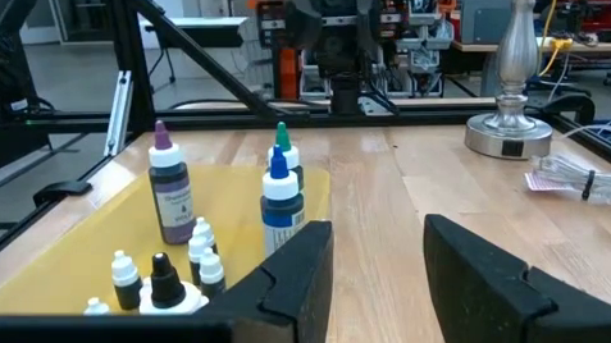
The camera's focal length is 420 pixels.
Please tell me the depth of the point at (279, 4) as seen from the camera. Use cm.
~50.6 cm
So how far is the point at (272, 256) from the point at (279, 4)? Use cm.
~48.2 cm
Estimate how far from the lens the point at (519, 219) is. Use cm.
~42.6 cm
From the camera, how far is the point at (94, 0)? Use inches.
~191.4 in
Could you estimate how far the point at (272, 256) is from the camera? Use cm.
~7.8 cm
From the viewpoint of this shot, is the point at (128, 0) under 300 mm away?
No
